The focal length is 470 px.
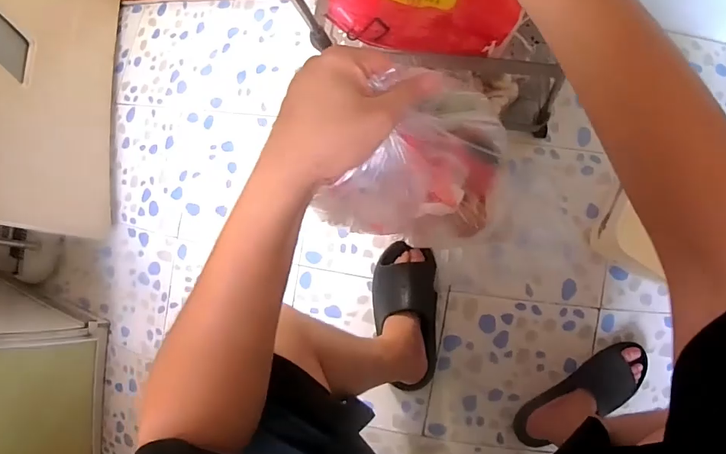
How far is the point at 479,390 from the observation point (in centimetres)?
84.7

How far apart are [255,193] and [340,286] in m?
0.643

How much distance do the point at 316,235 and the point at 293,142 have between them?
645 millimetres

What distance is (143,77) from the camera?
3.539 ft

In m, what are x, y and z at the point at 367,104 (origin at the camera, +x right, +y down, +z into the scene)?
(0.003, -0.081, 0.306)

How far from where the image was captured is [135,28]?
1095 mm

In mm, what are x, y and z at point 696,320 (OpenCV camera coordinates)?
(180, 58, 208)

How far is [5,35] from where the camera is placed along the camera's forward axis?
28.26 inches

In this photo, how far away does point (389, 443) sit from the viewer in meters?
0.852

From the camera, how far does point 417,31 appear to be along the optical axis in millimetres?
590

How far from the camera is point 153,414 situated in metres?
0.309

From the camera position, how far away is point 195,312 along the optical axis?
308mm

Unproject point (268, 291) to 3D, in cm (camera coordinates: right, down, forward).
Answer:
(-6.4, 4.5, 31.7)

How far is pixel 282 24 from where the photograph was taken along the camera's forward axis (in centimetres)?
101.0
